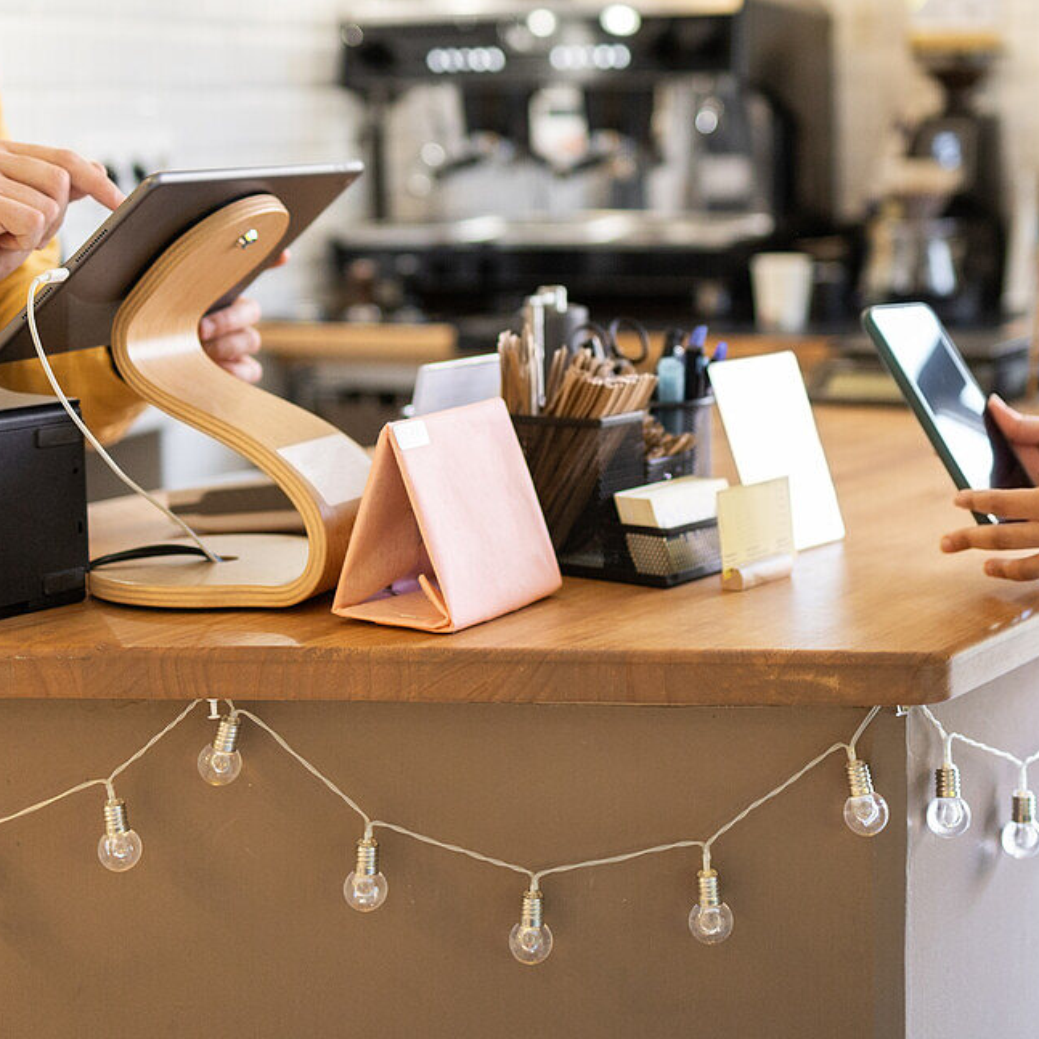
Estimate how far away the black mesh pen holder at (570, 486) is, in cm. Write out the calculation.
Endpoints: (579, 420), (579, 574)
True size ~ 14.2 cm
Size in the image = 574 - 420 = 154 px
Focal length ~ 1800 px
Depth = focal length * true size / size in the image = 1800 * 14.2 / 154 = 166.0 cm
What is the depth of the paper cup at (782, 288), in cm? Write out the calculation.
Endpoints: (782, 251), (782, 333)
True size ~ 19.3 cm
Size in the image = 333 - 251 = 82 px
Depth = focal length * true size / size in the image = 1800 * 19.3 / 82 = 423.7 cm
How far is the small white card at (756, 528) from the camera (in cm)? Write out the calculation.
Endpoints: (755, 482), (755, 563)
True size ~ 7.2 cm
Size in the image = 563 - 482 = 81 px
Depth = focal length * true size / size in the image = 1800 * 7.2 / 81 = 160.0 cm
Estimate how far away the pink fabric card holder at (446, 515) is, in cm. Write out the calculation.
Endpoints: (456, 406), (455, 632)
True size ~ 18.8 cm
Size in the image = sqrt((456 - 455)**2 + (632 - 406)**2) = 226 px
Depth = focal length * true size / size in the image = 1800 * 18.8 / 226 = 149.7 cm
